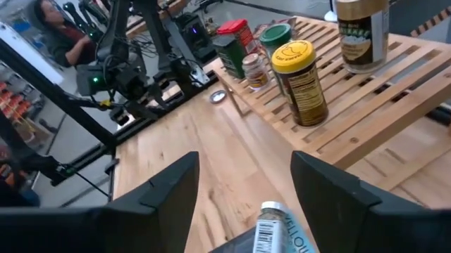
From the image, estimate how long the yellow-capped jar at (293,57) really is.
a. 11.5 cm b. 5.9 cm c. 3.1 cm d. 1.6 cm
a
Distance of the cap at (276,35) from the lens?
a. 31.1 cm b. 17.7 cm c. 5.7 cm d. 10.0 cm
a
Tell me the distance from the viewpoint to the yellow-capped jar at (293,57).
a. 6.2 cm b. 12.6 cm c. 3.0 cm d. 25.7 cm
d
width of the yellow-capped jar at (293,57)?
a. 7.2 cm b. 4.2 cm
b
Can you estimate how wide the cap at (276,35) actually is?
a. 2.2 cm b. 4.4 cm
b
